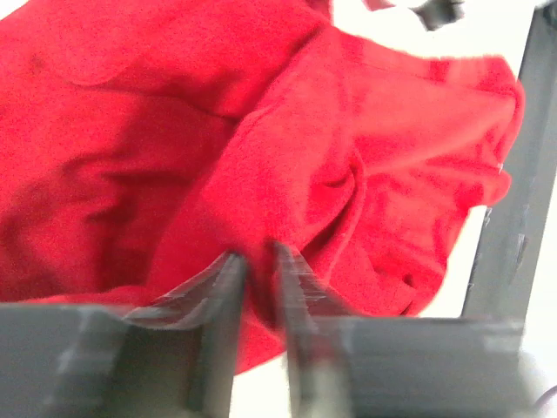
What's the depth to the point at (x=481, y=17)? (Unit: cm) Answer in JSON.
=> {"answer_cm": 35.8}
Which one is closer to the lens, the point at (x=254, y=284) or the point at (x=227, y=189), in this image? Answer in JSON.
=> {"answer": "point at (x=254, y=284)"}
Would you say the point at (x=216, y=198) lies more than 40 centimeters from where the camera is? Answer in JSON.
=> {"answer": false}
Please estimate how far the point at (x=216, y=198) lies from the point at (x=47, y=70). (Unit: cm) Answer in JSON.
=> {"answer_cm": 11.7}
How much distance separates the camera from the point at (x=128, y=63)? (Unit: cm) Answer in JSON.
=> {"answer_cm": 17.3}
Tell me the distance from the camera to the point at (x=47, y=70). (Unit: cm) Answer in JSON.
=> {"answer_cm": 17.7}
